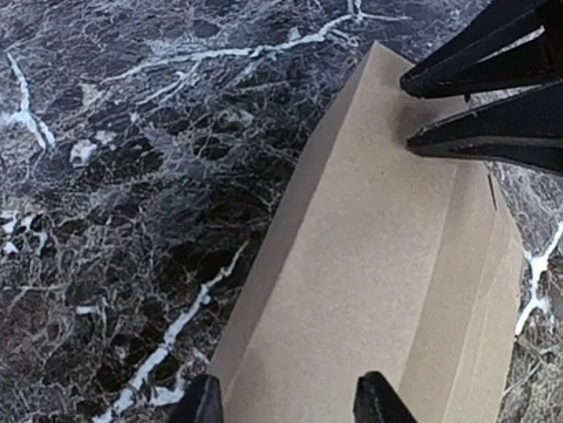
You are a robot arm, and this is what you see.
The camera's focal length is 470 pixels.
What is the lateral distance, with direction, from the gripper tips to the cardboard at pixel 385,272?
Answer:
3.1 cm to the right
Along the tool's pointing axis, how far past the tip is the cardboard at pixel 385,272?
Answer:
6.0 cm
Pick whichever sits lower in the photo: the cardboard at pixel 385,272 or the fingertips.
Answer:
the fingertips
